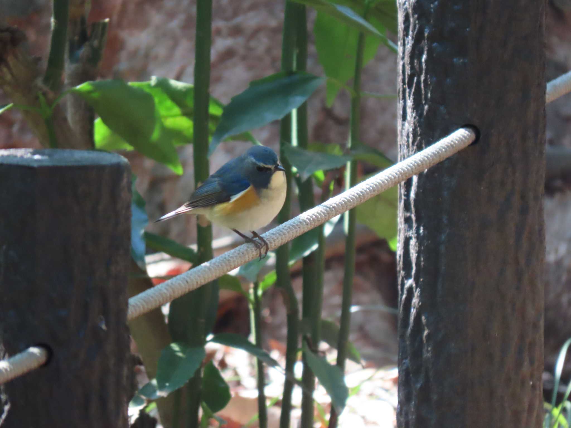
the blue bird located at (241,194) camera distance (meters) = 0.94
